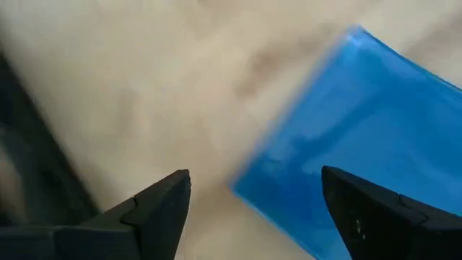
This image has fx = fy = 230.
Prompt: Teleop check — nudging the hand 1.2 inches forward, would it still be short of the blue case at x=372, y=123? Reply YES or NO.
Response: YES

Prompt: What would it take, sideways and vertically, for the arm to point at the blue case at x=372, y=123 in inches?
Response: 4 inches to the right / 0 inches up

